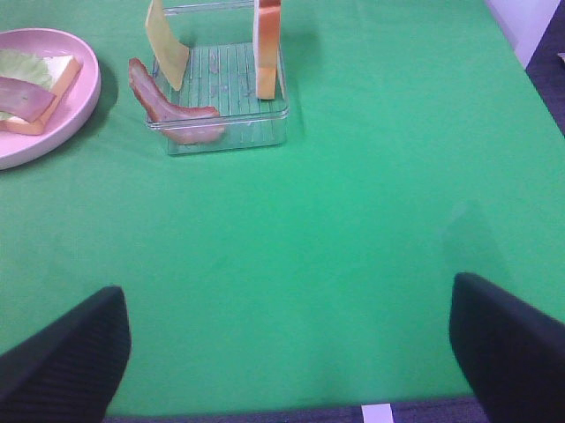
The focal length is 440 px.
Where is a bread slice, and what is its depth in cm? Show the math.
Position in the image: (267, 15)
Opposite edges: (253, 49), (278, 49)
Size in pixels = 278 - 253 = 25 px
Physical size ~ 2.5 cm
Depth = focal length * physical size / size in pixels = 440 * 2.5 / 25 = 44.0 cm
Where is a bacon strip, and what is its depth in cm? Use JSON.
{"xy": [24, 100], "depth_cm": 44.7}
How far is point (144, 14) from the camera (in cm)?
58.4
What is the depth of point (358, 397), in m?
0.306
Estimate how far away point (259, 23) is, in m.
0.408
